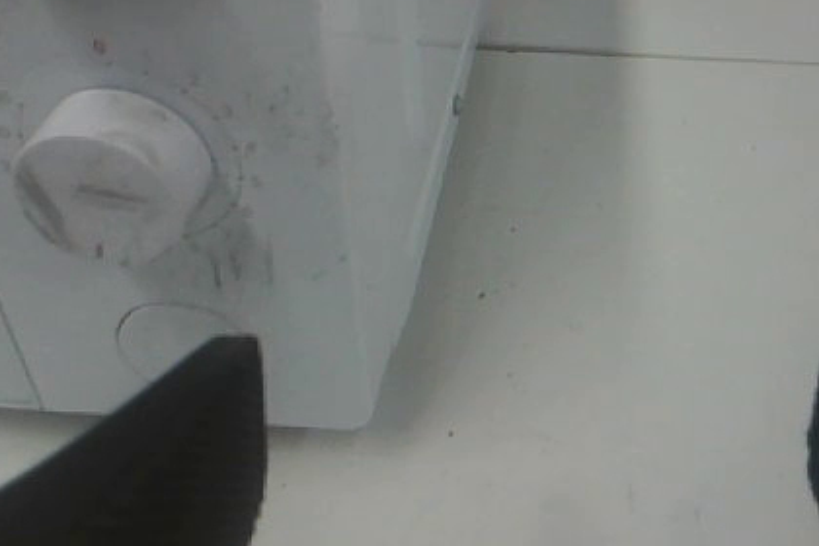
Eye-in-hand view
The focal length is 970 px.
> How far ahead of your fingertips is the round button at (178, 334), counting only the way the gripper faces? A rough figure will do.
12 cm
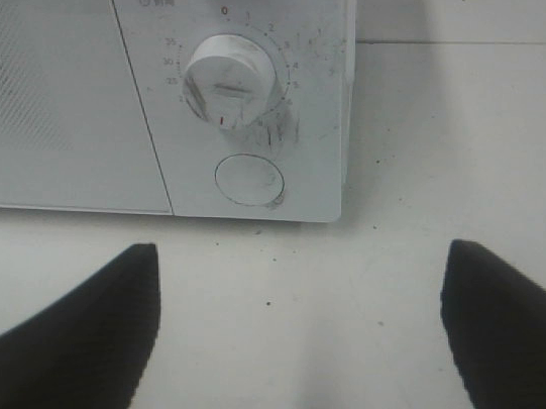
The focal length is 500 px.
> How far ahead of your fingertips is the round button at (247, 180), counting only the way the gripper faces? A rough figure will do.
13 cm
